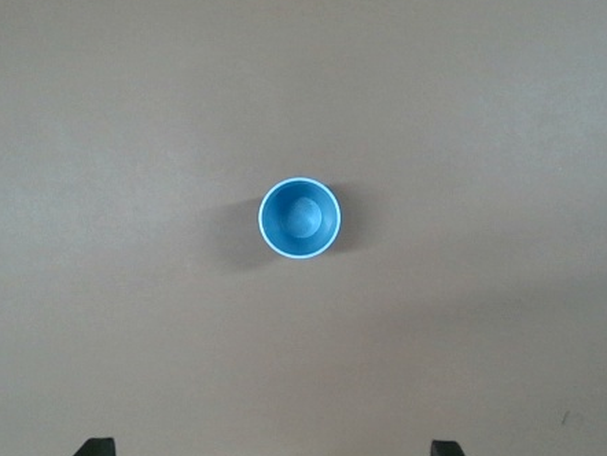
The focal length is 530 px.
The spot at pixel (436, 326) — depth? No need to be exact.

25 inches

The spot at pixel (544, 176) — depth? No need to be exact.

25 inches

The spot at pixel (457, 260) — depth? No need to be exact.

25 inches

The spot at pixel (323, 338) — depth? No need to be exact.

25 inches

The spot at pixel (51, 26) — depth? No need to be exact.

24 inches

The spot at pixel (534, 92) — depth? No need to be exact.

24 inches

